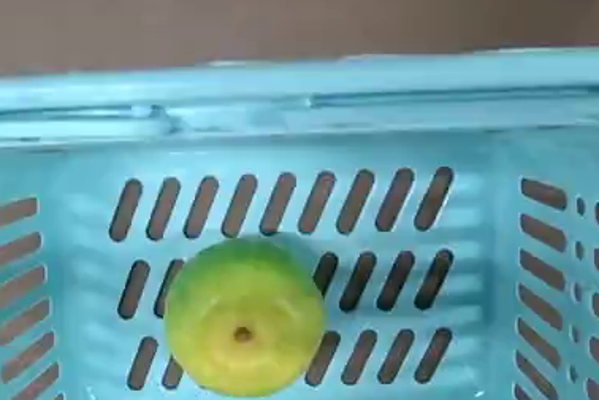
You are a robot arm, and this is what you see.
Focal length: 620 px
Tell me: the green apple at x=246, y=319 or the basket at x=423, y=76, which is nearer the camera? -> The basket
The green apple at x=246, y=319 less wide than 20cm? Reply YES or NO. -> YES
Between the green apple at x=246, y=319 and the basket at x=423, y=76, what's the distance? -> 17.0cm
